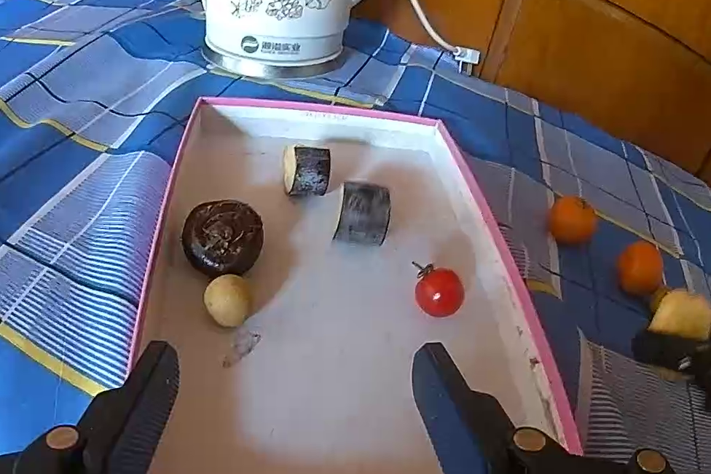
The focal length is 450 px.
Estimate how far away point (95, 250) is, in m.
0.24
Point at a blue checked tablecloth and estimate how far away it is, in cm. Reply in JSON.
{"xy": [6, 131], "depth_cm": 30.9}
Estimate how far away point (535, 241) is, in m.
0.30
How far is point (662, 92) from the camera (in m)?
0.44
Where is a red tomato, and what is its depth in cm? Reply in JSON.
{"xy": [440, 291], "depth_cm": 21.8}
